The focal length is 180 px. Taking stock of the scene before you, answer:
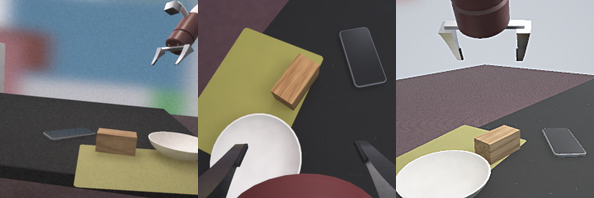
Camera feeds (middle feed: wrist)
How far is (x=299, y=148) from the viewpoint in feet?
1.084

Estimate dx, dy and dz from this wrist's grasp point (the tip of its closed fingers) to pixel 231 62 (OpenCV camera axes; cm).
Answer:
(-15.9, -12.3, 29.6)

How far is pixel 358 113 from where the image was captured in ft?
1.259

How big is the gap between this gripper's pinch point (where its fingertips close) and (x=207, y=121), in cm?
32.1

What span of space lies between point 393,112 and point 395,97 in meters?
0.035

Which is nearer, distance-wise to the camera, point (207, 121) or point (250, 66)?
point (207, 121)

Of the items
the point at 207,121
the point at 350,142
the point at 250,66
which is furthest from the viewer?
the point at 250,66

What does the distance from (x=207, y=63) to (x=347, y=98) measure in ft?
3.532

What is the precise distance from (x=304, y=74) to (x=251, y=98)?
13.3 centimetres

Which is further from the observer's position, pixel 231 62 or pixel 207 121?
pixel 231 62

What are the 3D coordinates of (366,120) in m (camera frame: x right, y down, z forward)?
(0.147, 0.045, 0.379)

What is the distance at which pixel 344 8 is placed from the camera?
471mm

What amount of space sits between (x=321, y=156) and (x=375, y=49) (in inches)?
10.75

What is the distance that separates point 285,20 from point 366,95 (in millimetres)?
276

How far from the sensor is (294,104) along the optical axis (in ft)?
1.201

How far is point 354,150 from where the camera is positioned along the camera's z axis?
1.185ft

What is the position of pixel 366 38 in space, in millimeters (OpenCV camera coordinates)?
(167, -146, 431)

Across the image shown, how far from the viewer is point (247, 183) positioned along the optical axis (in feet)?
1.137

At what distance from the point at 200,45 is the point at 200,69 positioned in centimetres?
18.4

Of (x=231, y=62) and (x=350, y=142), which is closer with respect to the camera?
(x=350, y=142)

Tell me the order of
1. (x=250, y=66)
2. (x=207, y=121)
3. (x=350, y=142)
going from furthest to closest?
(x=250, y=66) > (x=207, y=121) > (x=350, y=142)

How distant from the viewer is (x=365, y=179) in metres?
0.344

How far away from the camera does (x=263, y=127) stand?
0.372m

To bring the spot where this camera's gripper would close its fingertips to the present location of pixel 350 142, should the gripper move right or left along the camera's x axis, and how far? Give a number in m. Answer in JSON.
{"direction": "right", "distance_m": 0.105}

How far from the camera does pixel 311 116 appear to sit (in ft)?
1.270

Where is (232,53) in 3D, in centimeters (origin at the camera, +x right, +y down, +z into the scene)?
(-15.6, -10.9, 44.5)
